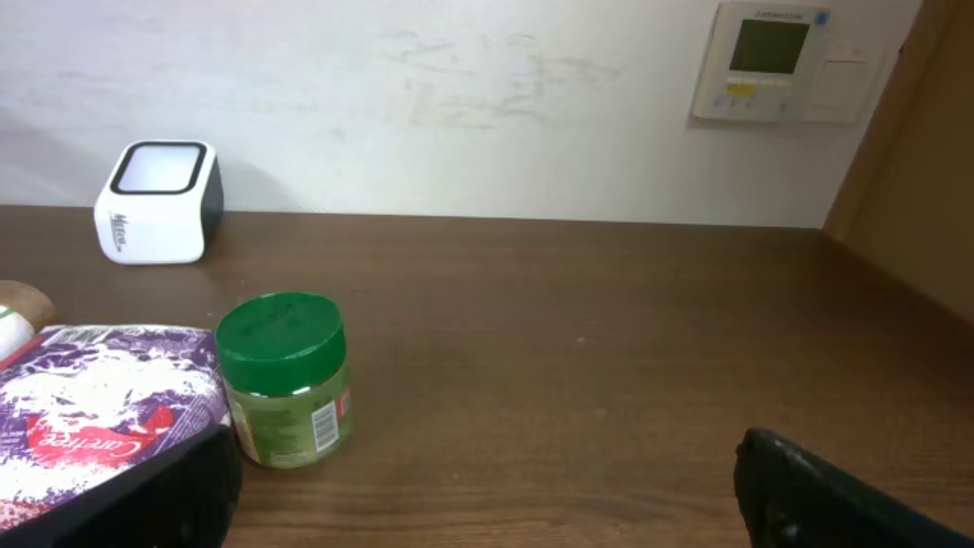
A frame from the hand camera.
(1) Measured from the gripper fingertips, where does the purple-and-white packet sit? Use millimetres and the camera axes x right, y down, z forward, and give x, y, z.
Solution: [-190, 24, 155]
(2) Please provide the camera-relative position of the green-capped jar as an (x, y, z) triple in millimetres, using the convention x right, y down, z forward.
Solution: [-108, 33, 265]
